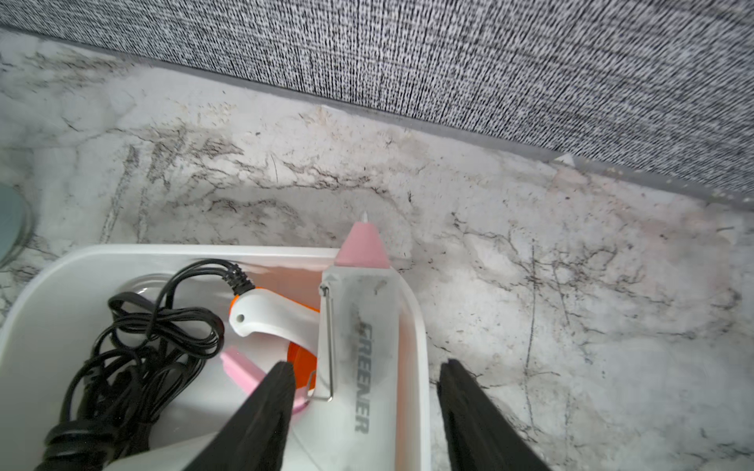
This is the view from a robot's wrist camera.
**My fingers vs the glue gun located at (358,327): how far apart, left to right? Reply in plain English.**
0.005 meters to the left to line up with the glue gun located at (358,327).

**Ignoring left-right and up-down, how far ahead of the fingers along the gripper's axis is the glue gun located at (358,327)? Tell me briefly.**
Approximately 0.029 meters.

